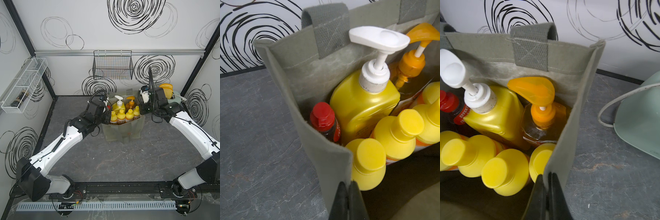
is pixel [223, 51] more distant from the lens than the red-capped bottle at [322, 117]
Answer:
Yes
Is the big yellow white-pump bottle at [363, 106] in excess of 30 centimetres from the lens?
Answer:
No
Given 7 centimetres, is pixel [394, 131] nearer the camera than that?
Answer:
No
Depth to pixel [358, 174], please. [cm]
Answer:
Around 14.0 centimetres
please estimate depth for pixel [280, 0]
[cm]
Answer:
Around 39.3 centimetres
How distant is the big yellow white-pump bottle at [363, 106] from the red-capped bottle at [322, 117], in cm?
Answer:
Around 5.5 centimetres
